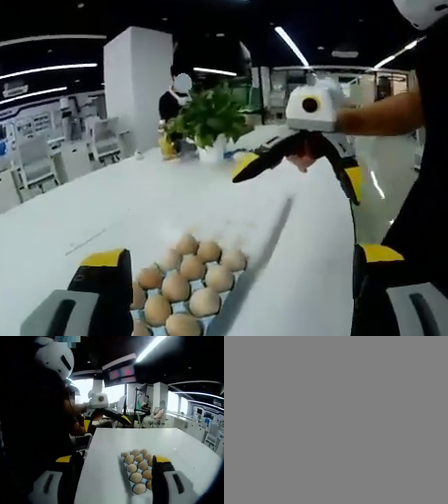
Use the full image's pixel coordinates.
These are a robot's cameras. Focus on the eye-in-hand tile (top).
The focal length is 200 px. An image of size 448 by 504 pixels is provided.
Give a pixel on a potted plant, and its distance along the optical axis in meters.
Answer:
(210,119), 0.797 meters

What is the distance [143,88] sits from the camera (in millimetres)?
2969

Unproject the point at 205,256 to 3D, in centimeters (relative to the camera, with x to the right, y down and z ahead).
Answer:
(-3.2, 14.7, 31.3)

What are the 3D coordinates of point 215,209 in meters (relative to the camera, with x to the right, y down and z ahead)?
(-0.023, 0.106, 0.519)

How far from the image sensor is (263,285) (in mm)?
278

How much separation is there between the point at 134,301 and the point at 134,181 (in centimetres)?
62.1

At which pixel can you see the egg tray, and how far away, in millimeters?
(177, 304), 222 millimeters

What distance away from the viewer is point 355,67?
4.071 meters

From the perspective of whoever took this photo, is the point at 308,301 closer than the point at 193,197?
Yes

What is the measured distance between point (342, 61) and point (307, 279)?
19.257 ft

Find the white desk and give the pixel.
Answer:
(308, 285)

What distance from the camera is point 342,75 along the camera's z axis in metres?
4.395

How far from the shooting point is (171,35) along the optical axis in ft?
10.454

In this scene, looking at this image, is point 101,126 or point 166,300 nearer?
point 166,300

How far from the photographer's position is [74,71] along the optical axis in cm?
367.4

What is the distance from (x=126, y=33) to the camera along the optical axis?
2558 mm

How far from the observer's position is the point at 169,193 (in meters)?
0.644

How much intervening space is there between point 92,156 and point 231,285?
2.747 m

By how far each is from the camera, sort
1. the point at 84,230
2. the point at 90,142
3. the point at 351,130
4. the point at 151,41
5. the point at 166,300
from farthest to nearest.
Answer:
1. the point at 151,41
2. the point at 90,142
3. the point at 84,230
4. the point at 351,130
5. the point at 166,300

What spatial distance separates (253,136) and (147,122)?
93.00 inches
